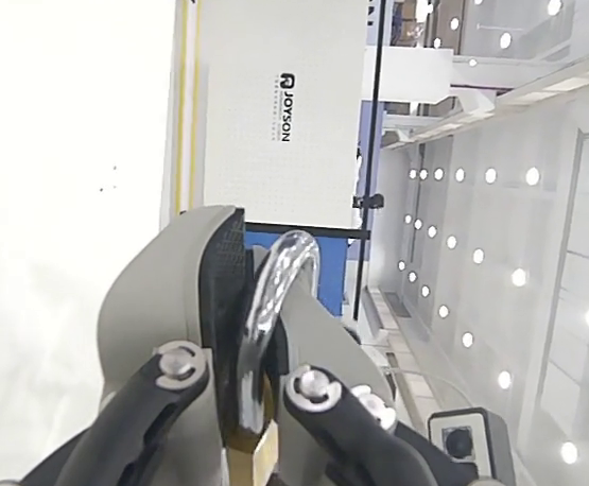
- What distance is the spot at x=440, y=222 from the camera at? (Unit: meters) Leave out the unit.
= 11.585
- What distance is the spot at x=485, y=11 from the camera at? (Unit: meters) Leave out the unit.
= 10.730
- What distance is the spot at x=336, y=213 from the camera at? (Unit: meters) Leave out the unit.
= 3.153
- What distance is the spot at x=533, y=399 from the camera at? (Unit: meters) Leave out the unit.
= 9.363
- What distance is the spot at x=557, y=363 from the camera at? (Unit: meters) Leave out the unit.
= 9.169
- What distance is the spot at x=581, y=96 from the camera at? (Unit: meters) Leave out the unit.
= 9.328
